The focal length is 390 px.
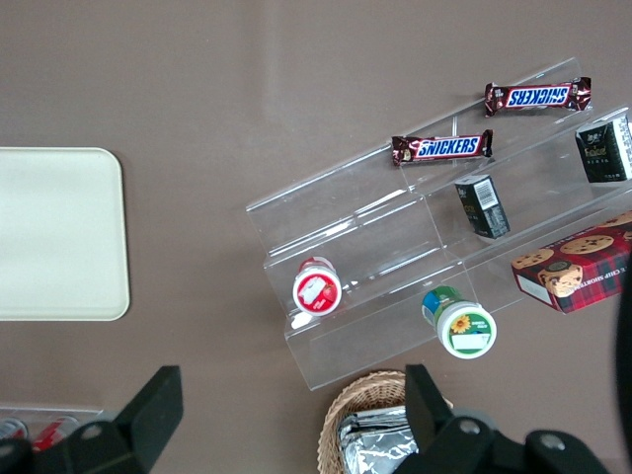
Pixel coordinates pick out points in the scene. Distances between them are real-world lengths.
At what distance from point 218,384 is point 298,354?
19.1 centimetres

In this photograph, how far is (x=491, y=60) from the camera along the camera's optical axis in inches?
22.02

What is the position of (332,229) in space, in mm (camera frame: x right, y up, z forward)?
(15, 7, 577)

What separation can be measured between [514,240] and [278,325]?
0.359m

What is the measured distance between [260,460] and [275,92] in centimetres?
57.5

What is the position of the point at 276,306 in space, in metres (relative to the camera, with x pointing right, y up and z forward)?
(-0.071, -0.112, 0.607)

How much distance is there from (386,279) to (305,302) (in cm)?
21.2

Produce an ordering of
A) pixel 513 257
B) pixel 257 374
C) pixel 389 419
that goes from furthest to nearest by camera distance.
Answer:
pixel 257 374 > pixel 389 419 > pixel 513 257

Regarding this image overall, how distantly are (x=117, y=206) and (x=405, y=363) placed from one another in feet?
1.640

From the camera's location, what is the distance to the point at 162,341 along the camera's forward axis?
0.610m

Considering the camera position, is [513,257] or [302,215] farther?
[302,215]

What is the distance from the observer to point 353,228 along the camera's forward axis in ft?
1.895

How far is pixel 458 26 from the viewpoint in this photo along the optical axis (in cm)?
55.1

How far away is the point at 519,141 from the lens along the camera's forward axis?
567 millimetres

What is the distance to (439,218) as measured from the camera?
583 millimetres

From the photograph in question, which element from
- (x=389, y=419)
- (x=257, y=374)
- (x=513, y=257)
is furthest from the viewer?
(x=257, y=374)

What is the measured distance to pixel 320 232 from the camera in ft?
1.894

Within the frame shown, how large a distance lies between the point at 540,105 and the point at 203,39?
0.469 m

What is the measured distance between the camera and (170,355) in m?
0.614

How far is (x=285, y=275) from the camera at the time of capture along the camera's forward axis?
56.0 cm

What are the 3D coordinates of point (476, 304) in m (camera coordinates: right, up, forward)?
(0.137, -0.063, 0.350)

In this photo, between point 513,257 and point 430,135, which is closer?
point 513,257

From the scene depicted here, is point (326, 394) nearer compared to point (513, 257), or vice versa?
point (513, 257)
